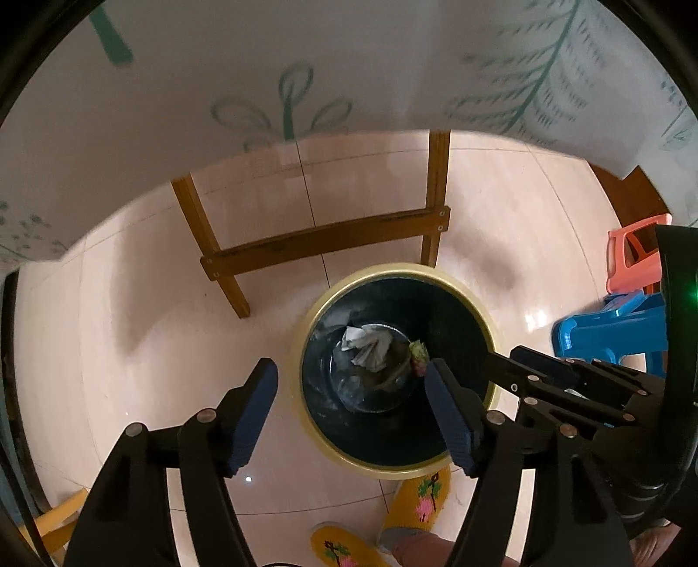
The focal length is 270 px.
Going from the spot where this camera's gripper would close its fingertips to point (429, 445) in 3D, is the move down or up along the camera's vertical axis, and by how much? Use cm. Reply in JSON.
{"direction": "down", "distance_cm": 15.5}

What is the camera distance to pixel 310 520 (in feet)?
1.374

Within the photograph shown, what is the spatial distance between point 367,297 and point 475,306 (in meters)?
0.140

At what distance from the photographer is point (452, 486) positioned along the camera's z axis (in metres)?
0.446

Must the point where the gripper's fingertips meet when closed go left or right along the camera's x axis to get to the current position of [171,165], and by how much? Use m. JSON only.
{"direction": "left", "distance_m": 0.051}

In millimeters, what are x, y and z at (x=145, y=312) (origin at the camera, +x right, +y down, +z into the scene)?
(-482, 42, 510)

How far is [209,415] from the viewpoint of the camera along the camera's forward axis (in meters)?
0.075

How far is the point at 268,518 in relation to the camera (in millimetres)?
416

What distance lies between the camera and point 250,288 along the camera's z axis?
533 mm

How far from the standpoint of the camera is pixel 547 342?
52.4 cm

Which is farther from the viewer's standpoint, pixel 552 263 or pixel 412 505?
pixel 552 263

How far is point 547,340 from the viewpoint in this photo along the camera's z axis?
52.5 centimetres

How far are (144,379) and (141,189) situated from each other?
0.623m

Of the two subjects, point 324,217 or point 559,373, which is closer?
point 559,373

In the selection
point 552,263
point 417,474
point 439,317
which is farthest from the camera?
point 552,263

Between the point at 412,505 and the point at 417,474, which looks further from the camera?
the point at 412,505

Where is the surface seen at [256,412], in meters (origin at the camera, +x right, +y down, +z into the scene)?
(-0.034, 0.044, 0.091)

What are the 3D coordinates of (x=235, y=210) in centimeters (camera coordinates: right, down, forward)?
(-26.4, -20.0, 57.5)

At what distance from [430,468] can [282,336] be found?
0.367 m

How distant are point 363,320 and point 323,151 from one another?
0.447m

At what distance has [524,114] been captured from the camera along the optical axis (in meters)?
0.062

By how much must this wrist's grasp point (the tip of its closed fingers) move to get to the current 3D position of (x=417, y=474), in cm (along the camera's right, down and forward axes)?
(7.5, 15.7, 10.5)

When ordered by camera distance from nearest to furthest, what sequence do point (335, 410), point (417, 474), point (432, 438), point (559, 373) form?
point (559, 373)
point (417, 474)
point (432, 438)
point (335, 410)

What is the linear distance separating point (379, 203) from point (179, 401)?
63.4 centimetres

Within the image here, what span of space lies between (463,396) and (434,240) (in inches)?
16.35

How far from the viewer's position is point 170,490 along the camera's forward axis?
0.409 metres

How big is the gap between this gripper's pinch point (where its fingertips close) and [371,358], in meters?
0.369
